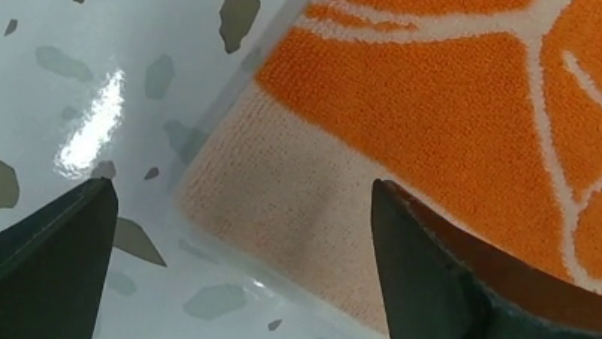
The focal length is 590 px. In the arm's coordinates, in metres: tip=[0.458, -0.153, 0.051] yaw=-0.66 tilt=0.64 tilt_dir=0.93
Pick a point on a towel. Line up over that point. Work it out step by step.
Towel: at (503, 29)
Where the gripper would land: (246, 149)
Error right in the picture: about 0.076 m
Error up in the picture: about 0.039 m
Picture right, in the arm's axes = (cos(yaw), sin(yaw)) = (cos(-0.66), sin(-0.66)) = (0.790, -0.613)
Picture up, in the arm's axes = (-sin(yaw), cos(yaw)) = (0.613, 0.790)
Move = error right * picture right + error up * picture up = 0.076 * (0.790, -0.613) + 0.039 * (0.613, 0.790) = (0.084, -0.016) m
Goal = tip + move = (0.458, -0.153) + (0.084, -0.016) = (0.542, -0.169) m
Length of the move = sqrt(0.084^2 + (-0.016)^2) = 0.086 m
Lined up to begin with (within 0.02 m)? 0.086 >= 0.02, so no
